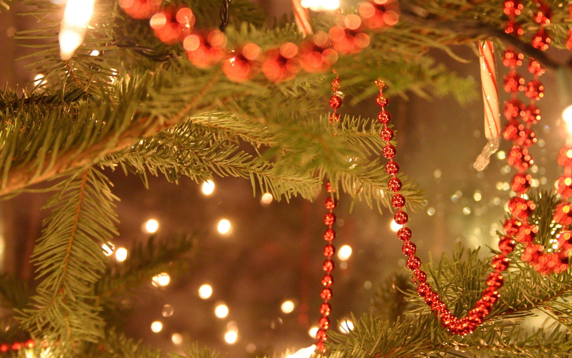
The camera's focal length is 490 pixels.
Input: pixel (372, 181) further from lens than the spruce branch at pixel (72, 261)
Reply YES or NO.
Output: YES
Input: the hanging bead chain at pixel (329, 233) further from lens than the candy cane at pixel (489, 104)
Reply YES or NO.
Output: YES
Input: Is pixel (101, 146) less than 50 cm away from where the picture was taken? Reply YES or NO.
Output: YES
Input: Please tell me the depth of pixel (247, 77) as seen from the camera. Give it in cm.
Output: roughly 17.6 cm
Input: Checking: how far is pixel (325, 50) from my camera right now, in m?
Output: roughly 0.173 m
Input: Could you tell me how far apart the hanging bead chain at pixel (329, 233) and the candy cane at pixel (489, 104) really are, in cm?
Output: roughly 13.2 cm
